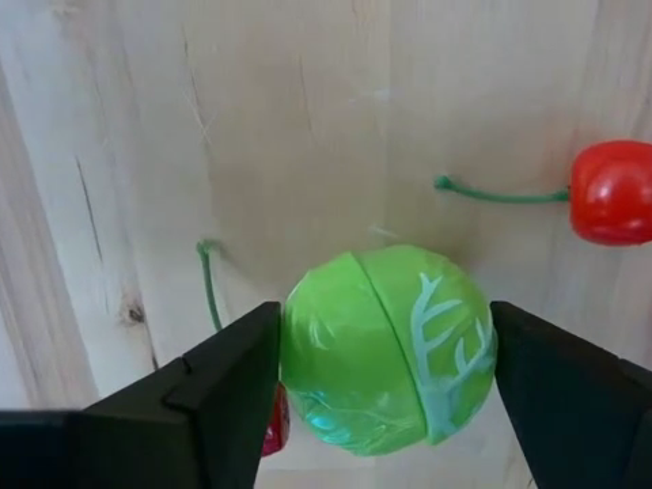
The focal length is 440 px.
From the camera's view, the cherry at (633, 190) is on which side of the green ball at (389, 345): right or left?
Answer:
Right.
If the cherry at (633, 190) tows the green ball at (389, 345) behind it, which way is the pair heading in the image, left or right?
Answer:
Right.
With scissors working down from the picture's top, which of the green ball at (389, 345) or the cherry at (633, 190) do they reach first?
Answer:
The cherry.
